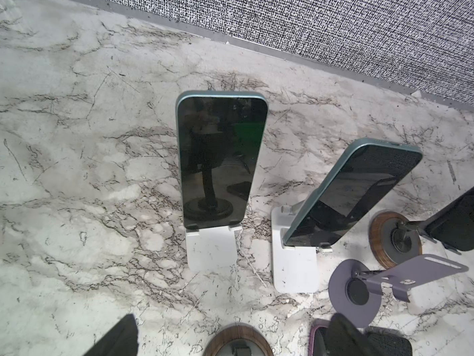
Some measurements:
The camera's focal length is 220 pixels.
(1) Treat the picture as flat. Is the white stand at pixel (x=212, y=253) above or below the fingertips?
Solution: Above
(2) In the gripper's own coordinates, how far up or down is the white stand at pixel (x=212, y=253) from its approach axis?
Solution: Down 0.107 m
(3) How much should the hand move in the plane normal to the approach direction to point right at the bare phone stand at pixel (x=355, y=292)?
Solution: Right 0.179 m, down 0.169 m
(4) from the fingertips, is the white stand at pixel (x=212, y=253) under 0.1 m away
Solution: No
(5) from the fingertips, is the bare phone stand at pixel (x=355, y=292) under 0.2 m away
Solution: No
